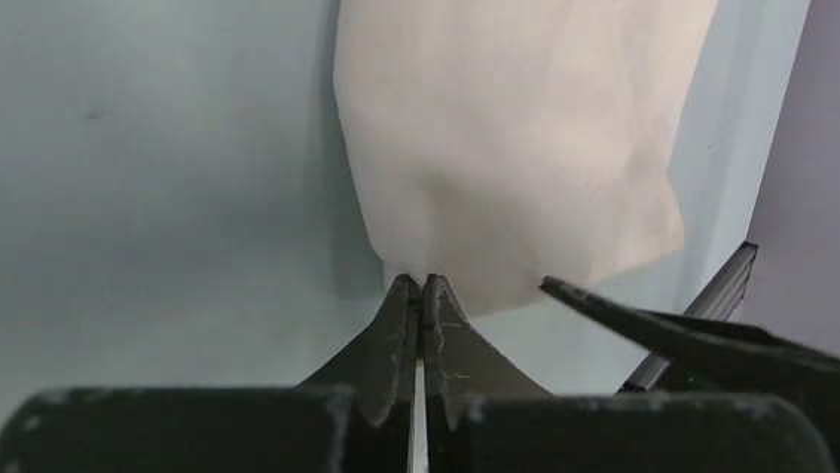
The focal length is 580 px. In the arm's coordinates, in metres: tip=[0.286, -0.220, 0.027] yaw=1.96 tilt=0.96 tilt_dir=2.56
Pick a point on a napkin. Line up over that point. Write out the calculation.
Napkin: at (528, 82)
Where the gripper would land: (365, 265)
Offset right in the image ≈ 0.067 m
Offset up in the image ≈ 0.042 m
Image right, in the arm's axes = (cos(yaw), sin(yaw)) = (cos(1.96), sin(1.96)) = (-0.379, 0.925)
Image up, in the arm's axes = (-sin(yaw), cos(yaw)) = (-0.925, -0.379)
Move = offset right × image right + offset up × image up = 0.067 × (-0.379, 0.925) + 0.042 × (-0.925, -0.379) = (-0.064, 0.046) m
Target = tip + move = (0.286, -0.220) + (-0.064, 0.046) = (0.222, -0.174) m
Distance to move = √((-0.064)² + 0.046²) = 0.079 m
Already lined up (within 0.02 m)? 0.079 ≥ 0.02, so no
